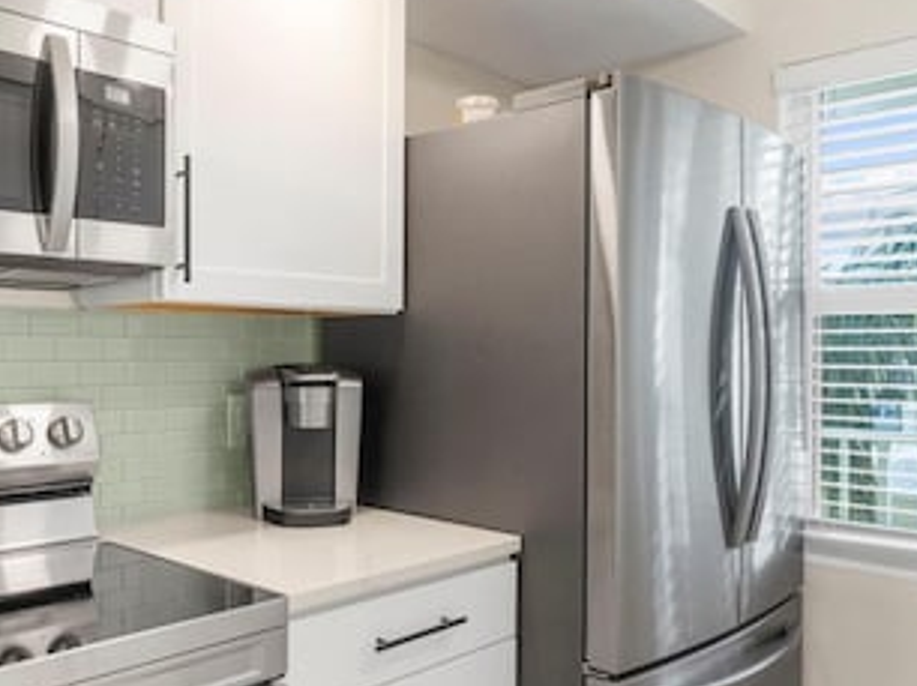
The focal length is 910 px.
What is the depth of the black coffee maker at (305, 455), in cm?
199.4
